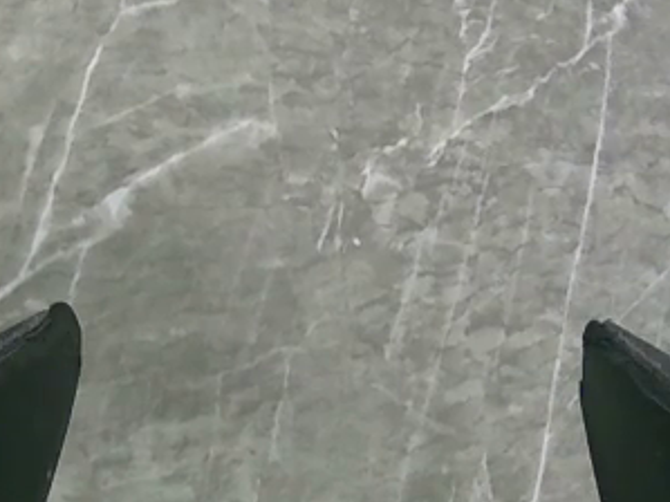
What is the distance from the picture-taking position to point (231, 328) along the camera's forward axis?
1.303ft

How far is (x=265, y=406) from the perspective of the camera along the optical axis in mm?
396

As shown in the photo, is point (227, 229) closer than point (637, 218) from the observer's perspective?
Yes

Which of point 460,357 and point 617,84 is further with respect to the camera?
point 617,84

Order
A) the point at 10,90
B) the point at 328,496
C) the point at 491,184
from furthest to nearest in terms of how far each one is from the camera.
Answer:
the point at 491,184 → the point at 328,496 → the point at 10,90

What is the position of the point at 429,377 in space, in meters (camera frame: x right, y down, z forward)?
(0.048, 0.064, 0.442)

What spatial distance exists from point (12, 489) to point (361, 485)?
30.1 cm

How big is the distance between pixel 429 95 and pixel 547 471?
0.702 ft

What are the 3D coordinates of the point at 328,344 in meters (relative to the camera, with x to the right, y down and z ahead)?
(-0.003, 0.044, 0.419)

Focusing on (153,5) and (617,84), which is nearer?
(153,5)

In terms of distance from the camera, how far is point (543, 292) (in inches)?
19.43

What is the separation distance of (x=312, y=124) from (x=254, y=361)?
0.12m

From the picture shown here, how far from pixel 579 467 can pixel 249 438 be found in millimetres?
196

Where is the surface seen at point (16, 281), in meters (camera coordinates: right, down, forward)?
(-0.128, 0.012, 0.356)

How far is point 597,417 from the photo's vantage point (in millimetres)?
138

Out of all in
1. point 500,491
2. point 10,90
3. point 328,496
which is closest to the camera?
point 10,90

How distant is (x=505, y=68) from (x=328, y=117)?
0.13 metres

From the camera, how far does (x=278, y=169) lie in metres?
0.43

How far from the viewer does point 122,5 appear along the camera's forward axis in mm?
407

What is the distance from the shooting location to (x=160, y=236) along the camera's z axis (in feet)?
1.28

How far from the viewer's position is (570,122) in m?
0.54

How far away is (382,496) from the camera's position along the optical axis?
0.41 meters

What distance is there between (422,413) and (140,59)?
0.22 meters
